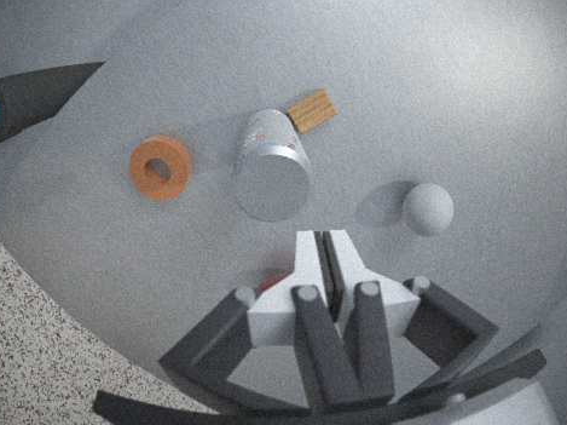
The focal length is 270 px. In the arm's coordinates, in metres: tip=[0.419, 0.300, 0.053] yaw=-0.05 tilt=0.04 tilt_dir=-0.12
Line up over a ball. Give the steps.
Ball: at (428, 210)
Spot straight below the gripper: (296, 169)
Gap right in the picture ≈ 0.161 m
Gap up in the picture ≈ -0.084 m
Picture right, in the arm's axes = (cos(yaw), sin(yaw)) = (cos(-0.05), sin(-0.05)) = (0.999, -0.050)
Picture up, in the arm's axes = (-sin(yaw), cos(yaw)) = (0.050, 0.999)
Move = gap right · picture right + gap up · picture up = 0.161 · (0.999, -0.050) + (-0.084) · (0.050, 0.999) = (0.157, -0.092) m
Goal = tip + move = (0.419, 0.300) + (0.157, -0.092) = (0.576, 0.208) m
Distance to move = √(0.157² + (-0.092)²) = 0.182 m
Lined up to begin with (within 0.02 m)? 0.182 ≥ 0.02, so no
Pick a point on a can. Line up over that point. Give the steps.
Can: at (271, 170)
Spot straight below the gripper: (296, 169)
Gap right in the picture ≈ -0.015 m
Gap up in the picture ≈ -0.001 m
Picture right, in the arm's axes = (cos(yaw), sin(yaw)) = (cos(-0.05), sin(-0.05)) = (0.999, -0.050)
Picture up, in the arm's axes = (-sin(yaw), cos(yaw)) = (0.050, 0.999)
Move = gap right · picture right + gap up · picture up = -0.015 · (0.999, -0.050) + (-0.001) · (0.050, 0.999) = (-0.015, 0.000) m
Goal = tip + move = (0.419, 0.300) + (-0.015, 0.000) = (0.404, 0.300) m
Distance to move = √((-0.015)² + 0.000²) = 0.015 m
Lined up to begin with (within 0.02 m)? 0.015 < 0.02, so yes
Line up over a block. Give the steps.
Block: at (311, 110)
Spot straight below the gripper: (296, 169)
Gap right in the picture ≈ 0.029 m
Gap up in the picture ≈ 0.012 m
Picture right, in the arm's axes = (cos(yaw), sin(yaw)) = (cos(-0.05), sin(-0.05)) = (0.999, -0.050)
Picture up, in the arm's axes = (-sin(yaw), cos(yaw)) = (0.050, 0.999)
Move = gap right · picture right + gap up · picture up = 0.029 · (0.999, -0.050) + 0.012 · (0.050, 0.999) = (0.030, 0.011) m
Goal = tip + move = (0.419, 0.300) + (0.030, 0.011) = (0.449, 0.311) m
Distance to move = √(0.030² + 0.011²) = 0.032 m
Lined up to begin with (within 0.02 m)? 0.032 ≥ 0.02, so no
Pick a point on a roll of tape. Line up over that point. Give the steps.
Roll of tape: at (146, 174)
Spot straight below the gripper: (296, 169)
Gap right in the picture ≈ -0.152 m
Gap up in the picture ≈ -0.049 m
Picture right, in the arm's axes = (cos(yaw), sin(yaw)) = (cos(-0.05), sin(-0.05)) = (0.999, -0.050)
Picture up, in the arm's axes = (-sin(yaw), cos(yaw)) = (0.050, 0.999)
Move = gap right · picture right + gap up · picture up = -0.152 · (0.999, -0.050) + (-0.049) · (0.050, 0.999) = (-0.154, -0.041) m
Goal = tip + move = (0.419, 0.300) + (-0.154, -0.041) = (0.265, 0.259) m
Distance to move = √((-0.154)² + (-0.041)²) = 0.159 m
Lined up to begin with (within 0.02 m)? 0.159 ≥ 0.02, so no
